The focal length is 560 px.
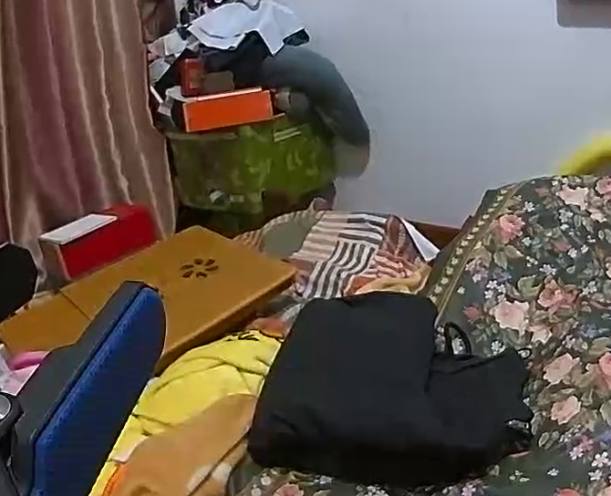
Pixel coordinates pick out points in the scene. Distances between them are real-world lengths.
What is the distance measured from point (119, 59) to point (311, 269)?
111.6cm

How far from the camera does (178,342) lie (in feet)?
2.88

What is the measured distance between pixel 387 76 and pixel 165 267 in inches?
42.56

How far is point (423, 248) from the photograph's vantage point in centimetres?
117.4

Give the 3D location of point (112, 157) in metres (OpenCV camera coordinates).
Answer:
(-0.674, -0.288, 1.859)

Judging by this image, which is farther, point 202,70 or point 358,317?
point 202,70

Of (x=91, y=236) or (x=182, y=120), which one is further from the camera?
(x=182, y=120)

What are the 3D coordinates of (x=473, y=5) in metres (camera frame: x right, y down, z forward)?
(0.493, -0.714, 1.500)

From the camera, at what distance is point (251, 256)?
1101 millimetres

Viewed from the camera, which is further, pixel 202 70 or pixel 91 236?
pixel 202 70

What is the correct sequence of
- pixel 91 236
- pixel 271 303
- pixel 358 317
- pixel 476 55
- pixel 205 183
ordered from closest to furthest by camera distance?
pixel 358 317, pixel 271 303, pixel 91 236, pixel 476 55, pixel 205 183

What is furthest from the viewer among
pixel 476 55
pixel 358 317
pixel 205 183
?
pixel 205 183

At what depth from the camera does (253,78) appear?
1.68 metres

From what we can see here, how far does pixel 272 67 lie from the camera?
1.68 m

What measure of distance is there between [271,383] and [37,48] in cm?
151.3

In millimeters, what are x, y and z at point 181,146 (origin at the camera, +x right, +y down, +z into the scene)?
(-420, -329, 1846)

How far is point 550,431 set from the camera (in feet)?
1.63

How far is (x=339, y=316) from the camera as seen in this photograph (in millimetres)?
709

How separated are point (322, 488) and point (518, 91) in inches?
53.28

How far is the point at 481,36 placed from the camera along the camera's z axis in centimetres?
152.9

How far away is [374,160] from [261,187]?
44.7 cm

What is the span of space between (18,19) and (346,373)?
1.62 metres

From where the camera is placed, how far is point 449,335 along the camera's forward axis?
0.73 metres
